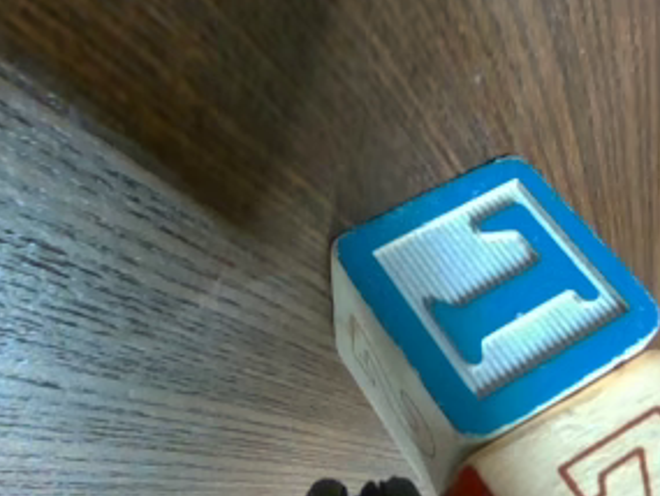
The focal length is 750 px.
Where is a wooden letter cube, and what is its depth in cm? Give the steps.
Pixel: (496, 309)
Edge pixels: (406, 205), (545, 404)
Span in pixels = √((545 − 406)² + (404 − 205)²) = 243 px
Actual span ≈ 3.0 cm
Depth = focal length × actual span / span in pixels = 750 × 3.0 / 243 = 9.3 cm
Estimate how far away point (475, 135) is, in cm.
9.5
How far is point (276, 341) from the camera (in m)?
0.11
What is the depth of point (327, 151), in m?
0.08
